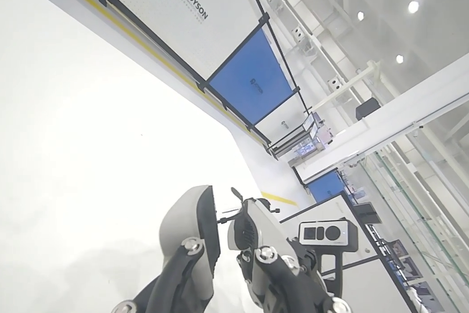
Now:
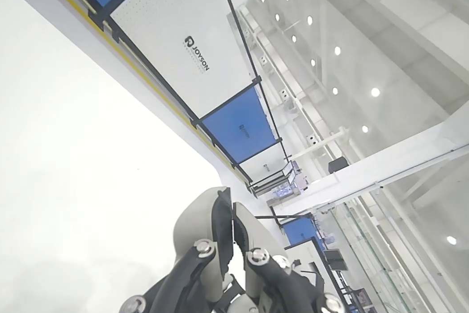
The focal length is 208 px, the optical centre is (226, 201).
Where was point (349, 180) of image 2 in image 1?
[381, 124]
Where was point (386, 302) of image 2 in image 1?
[425, 251]
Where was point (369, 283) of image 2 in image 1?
[404, 234]
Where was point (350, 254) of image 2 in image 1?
[383, 206]
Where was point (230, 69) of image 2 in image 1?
[232, 12]
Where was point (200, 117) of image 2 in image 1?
[206, 78]
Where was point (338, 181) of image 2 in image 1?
[367, 127]
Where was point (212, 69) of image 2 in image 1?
[211, 16]
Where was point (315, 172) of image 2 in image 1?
[340, 122]
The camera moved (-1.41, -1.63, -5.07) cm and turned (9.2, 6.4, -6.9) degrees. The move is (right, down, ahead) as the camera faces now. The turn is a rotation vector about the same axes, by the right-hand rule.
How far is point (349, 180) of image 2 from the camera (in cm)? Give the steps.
In image 1: (381, 124)
Lens distortion: small
Corrected for the turn = (381, 124) rotated by (-9.2, -6.4, 6.9) degrees = (348, 180)
Parallax in x = 348 - 349 = -1 px, too small to triangulate
Depth by eye ≈ 291.8 cm
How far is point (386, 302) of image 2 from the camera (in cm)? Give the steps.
In image 1: (425, 251)
Lens distortion: too large to triangulate
Depth by eye ≈ 416.2 cm
